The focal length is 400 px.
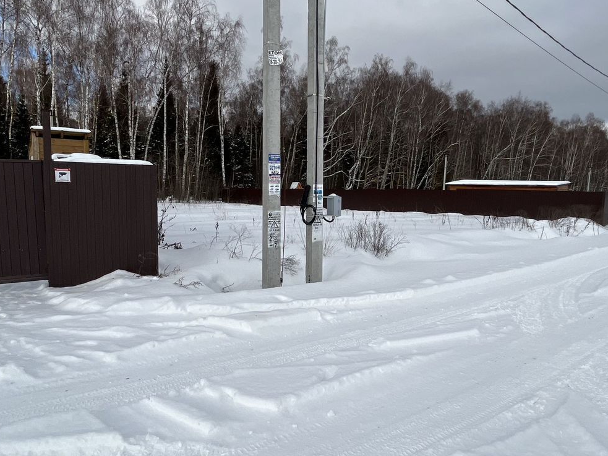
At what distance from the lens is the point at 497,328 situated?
14.8ft

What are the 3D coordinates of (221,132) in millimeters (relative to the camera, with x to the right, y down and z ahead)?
(-6058, -7005, 29033)

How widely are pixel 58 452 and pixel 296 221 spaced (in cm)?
1348

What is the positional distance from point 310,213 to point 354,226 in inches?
283

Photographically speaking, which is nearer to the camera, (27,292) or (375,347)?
(375,347)

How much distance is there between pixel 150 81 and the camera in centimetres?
2441

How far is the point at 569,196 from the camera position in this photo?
20.0 metres

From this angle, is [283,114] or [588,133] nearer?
[283,114]

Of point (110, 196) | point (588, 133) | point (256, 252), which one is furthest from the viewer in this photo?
point (588, 133)

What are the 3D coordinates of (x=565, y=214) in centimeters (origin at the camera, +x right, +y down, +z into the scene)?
(1274, -68, 1928)

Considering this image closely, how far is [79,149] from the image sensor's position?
18021 mm

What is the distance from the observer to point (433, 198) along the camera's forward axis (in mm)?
25429

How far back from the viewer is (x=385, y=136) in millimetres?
36487

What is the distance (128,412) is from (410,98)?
3650 centimetres

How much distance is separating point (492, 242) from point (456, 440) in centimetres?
924

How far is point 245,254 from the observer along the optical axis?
26.7 feet

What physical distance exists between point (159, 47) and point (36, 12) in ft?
20.8

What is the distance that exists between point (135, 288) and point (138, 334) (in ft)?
5.29

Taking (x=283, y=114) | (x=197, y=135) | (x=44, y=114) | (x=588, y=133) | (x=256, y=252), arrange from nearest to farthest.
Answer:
(x=44, y=114)
(x=256, y=252)
(x=197, y=135)
(x=283, y=114)
(x=588, y=133)

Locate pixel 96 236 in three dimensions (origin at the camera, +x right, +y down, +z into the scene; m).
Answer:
(-3.07, 0.11, 5.93)

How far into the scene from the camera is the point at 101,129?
29883mm

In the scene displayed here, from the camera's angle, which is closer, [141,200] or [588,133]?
[141,200]

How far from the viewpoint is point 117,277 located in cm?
597
